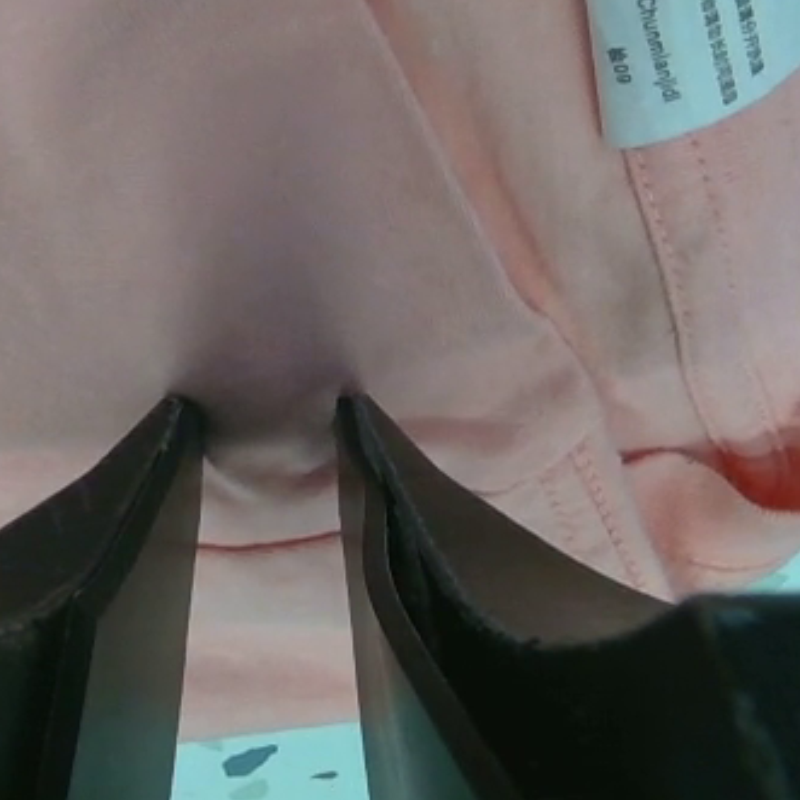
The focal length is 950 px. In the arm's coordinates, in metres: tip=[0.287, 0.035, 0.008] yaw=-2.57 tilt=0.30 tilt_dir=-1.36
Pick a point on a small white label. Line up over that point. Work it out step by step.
Small white label: at (702, 18)
Going straight down, the gripper lands at: (264, 412)
Gap right in the image ≈ 0.054 m
Gap up in the image ≈ 0.063 m
Image right, in the arm's axes = (cos(yaw), sin(yaw)) = (cos(-2.57), sin(-2.57)) = (-0.841, -0.541)
Image up, in the arm's axes = (-sin(yaw), cos(yaw)) = (0.541, -0.841)
Move = gap right · image right + gap up · image up = 0.054 · (-0.841, -0.541) + 0.063 · (0.541, -0.841) = (-0.011, -0.082) m
Target = tip + move = (0.287, 0.035) + (-0.011, -0.082) = (0.276, -0.047) m
Length of the move = √((-0.011)² + (-0.082)²) = 0.083 m
Lined up before the move (within 0.02 m)? 0.083 ≥ 0.02, so no
